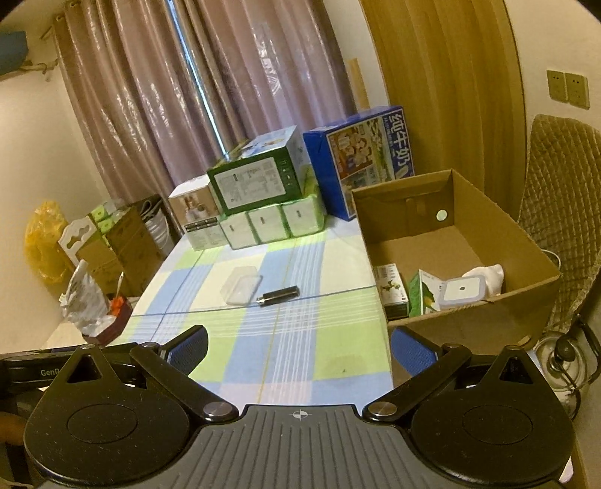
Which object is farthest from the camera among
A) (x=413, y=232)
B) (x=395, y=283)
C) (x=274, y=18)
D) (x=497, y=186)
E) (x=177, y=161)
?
(x=177, y=161)

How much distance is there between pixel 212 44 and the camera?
119.7 centimetres

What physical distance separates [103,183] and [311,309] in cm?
206.0

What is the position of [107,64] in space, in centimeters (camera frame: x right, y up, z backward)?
(-125.6, 127.8, -116.5)

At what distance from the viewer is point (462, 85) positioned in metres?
0.615

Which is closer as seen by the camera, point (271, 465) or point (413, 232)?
point (271, 465)

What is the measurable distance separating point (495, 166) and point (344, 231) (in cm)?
62.2

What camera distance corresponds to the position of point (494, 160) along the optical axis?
0.738m

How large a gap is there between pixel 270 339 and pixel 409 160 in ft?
1.994

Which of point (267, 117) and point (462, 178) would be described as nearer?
point (462, 178)

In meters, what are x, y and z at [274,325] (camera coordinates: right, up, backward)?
(-0.045, -0.112, -0.480)

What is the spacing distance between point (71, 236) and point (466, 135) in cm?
194.7

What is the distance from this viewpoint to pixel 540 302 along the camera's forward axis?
220mm

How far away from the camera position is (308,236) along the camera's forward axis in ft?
2.228

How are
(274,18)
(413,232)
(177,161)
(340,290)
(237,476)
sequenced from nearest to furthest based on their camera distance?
(237,476), (340,290), (413,232), (274,18), (177,161)

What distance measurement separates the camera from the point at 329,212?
2.387 ft

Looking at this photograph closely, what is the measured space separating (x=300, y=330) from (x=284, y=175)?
343 millimetres

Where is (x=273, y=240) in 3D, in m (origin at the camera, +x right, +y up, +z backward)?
(-0.067, 0.049, -0.706)

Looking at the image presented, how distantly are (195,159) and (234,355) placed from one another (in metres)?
1.529

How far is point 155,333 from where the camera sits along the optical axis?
547 millimetres

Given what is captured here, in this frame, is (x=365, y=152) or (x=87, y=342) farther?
(x=87, y=342)

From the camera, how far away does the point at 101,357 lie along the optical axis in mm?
68

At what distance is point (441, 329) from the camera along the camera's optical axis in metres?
0.243
